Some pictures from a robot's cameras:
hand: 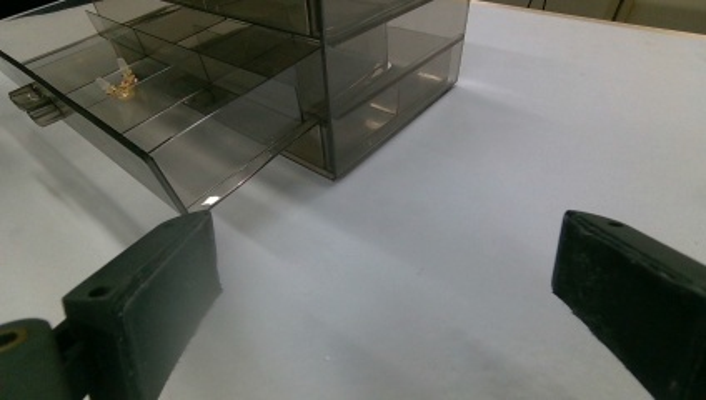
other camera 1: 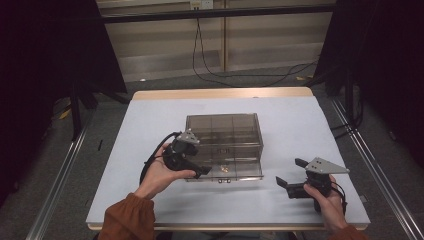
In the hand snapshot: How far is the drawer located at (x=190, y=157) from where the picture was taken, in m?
about 0.121 m
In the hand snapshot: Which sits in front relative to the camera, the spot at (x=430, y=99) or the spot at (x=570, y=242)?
the spot at (x=570, y=242)
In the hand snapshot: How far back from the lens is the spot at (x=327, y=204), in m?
about 0.176 m
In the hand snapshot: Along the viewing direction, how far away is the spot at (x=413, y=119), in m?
about 0.224 m
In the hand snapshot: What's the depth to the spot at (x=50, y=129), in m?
about 0.242 m
